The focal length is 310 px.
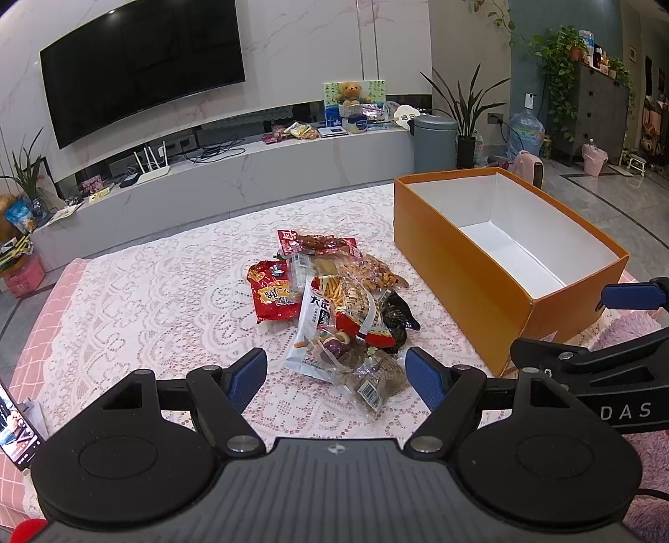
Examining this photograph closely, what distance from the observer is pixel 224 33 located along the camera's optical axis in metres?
1.150

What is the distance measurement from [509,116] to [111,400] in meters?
2.567

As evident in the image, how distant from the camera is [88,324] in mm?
432

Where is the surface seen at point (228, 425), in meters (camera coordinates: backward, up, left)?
(-0.067, -0.036, 0.027)

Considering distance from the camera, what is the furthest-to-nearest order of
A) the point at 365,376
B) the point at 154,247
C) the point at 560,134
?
1. the point at 560,134
2. the point at 154,247
3. the point at 365,376

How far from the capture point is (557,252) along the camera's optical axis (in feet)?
1.345

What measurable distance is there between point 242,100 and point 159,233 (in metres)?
0.889

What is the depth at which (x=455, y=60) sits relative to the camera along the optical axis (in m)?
1.556

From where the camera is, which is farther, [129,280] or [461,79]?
[461,79]

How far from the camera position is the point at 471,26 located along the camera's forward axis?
4.596 feet

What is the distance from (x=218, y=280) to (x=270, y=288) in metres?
0.128

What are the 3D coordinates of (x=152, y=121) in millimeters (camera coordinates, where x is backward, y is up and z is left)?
(-1394, 903, 1056)

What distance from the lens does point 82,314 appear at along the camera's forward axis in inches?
17.83

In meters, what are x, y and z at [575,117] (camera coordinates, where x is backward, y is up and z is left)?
(-1.613, 1.238, -1.834)

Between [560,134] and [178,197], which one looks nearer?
[178,197]

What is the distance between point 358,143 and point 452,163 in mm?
520

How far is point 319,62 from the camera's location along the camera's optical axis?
1453mm

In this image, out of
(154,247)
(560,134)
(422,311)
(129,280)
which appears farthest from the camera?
(560,134)

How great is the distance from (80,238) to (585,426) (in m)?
2.146

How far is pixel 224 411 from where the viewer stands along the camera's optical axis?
7.3 cm

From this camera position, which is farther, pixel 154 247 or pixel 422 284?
pixel 154 247

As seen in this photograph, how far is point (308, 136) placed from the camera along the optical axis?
5.103 feet
